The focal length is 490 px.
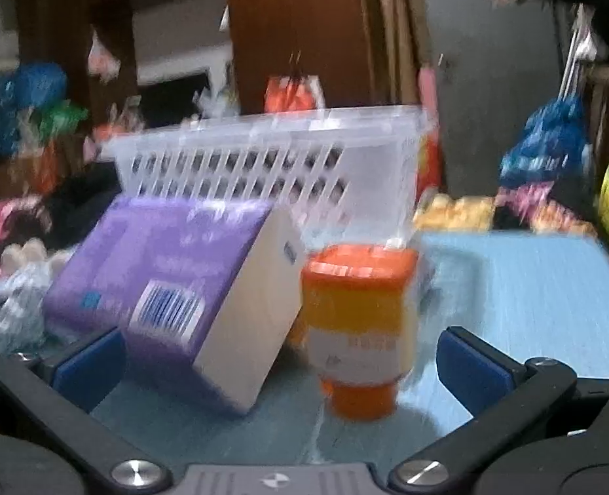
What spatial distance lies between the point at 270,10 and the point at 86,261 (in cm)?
259.8

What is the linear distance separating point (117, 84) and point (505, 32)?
2645 millimetres

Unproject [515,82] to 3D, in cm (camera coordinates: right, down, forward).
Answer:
(120.2, -90.8, 248.0)

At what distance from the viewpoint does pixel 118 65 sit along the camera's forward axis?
3214mm

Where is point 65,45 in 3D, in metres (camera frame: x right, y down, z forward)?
(-1.722, -1.436, 3.012)

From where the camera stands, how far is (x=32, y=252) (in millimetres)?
349

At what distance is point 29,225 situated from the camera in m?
1.367

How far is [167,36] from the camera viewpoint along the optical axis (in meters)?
3.246

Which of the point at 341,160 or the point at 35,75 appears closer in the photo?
the point at 341,160

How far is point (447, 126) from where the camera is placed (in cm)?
266.1

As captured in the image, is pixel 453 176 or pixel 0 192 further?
pixel 0 192

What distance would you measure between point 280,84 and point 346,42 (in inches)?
16.84

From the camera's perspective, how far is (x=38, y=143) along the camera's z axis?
2.878m

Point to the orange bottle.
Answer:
(359,324)

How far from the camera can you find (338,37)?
2.423 metres

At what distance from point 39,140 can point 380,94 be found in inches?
87.41

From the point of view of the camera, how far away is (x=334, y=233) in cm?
36.1

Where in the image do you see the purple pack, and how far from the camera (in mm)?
[184,294], 210 mm

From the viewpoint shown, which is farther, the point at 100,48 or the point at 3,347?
the point at 100,48
